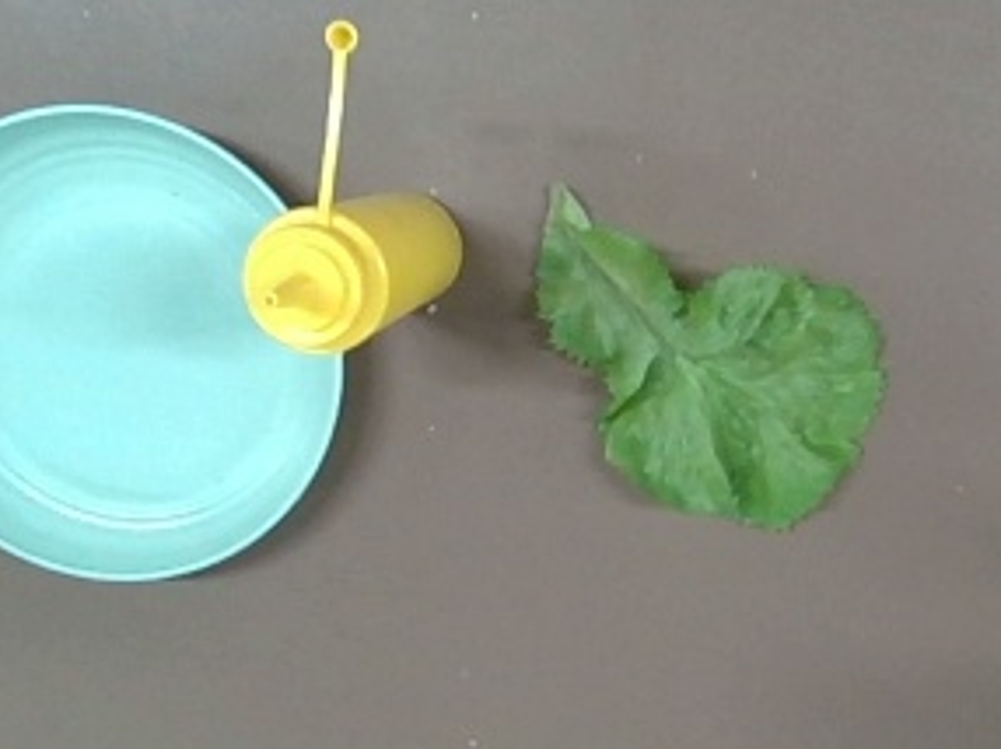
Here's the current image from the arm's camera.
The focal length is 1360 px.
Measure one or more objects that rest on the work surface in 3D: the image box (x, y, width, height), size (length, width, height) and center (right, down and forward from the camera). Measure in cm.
green lettuce leaf: [536, 186, 350, 342]; [15.4, 10.7, 2.0]; [8.2, 0.0, 56.9] cm

